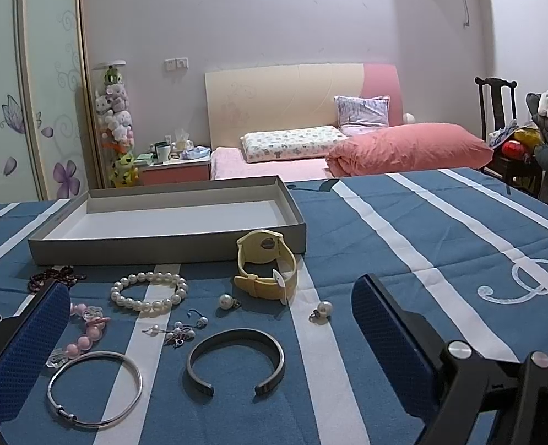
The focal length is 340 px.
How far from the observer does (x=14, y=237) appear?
1.347 ft

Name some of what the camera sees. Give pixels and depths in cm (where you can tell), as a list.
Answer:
- thin silver bangle (95, 390)
- desk (459, 265): 32.3 cm
- yellow watch (265, 263)
- dark open cuff (235, 362): 22.7 cm
- white pearl bracelet (149, 292)
- shallow grey tray (168, 251): 34.8 cm

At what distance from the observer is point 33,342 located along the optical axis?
0.241 ft

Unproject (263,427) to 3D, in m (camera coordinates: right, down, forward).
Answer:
(-0.001, 0.121, 0.175)

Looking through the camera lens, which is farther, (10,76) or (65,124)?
(65,124)

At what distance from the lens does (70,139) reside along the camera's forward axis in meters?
1.818

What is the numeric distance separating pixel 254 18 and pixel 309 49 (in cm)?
45.4

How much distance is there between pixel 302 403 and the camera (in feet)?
0.627

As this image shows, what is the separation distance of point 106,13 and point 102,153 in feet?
3.528

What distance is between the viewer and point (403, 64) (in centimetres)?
237.6

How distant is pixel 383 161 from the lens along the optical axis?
1287mm

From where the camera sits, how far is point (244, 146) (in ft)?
6.918

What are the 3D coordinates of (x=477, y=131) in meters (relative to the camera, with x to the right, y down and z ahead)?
(1.931, -0.750, 2.676)

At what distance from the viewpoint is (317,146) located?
1.990m

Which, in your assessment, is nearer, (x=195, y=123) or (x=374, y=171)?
(x=374, y=171)

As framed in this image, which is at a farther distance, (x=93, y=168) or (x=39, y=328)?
(x=93, y=168)

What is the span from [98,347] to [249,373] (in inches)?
4.70

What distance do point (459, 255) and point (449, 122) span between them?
2.766m
